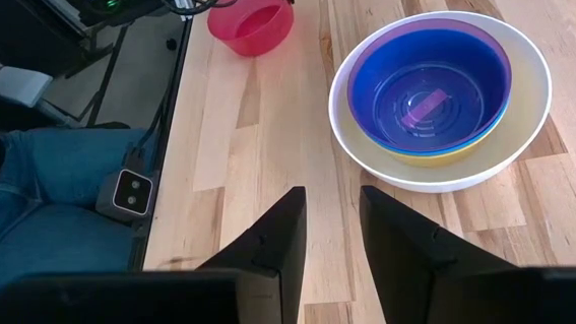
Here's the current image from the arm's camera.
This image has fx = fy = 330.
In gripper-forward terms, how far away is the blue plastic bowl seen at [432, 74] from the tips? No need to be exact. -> 0.19m
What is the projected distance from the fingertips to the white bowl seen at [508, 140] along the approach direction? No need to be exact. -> 0.11m
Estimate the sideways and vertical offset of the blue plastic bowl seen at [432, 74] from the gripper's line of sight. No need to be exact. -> right by 0.10m, then up by 0.01m
